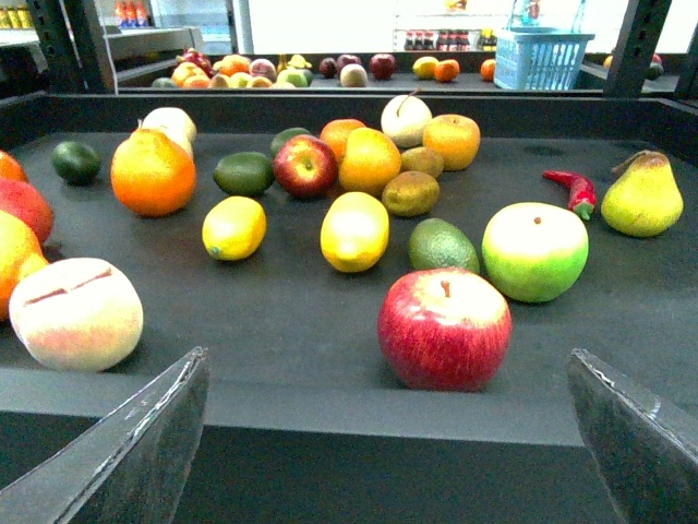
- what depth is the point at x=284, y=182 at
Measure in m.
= 0.570
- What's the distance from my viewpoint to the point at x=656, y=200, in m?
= 0.459
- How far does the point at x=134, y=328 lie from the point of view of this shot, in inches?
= 11.9
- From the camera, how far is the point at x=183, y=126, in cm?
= 69.2
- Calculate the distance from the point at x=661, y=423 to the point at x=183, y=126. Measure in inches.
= 29.1
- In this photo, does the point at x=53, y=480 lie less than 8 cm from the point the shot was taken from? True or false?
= True.
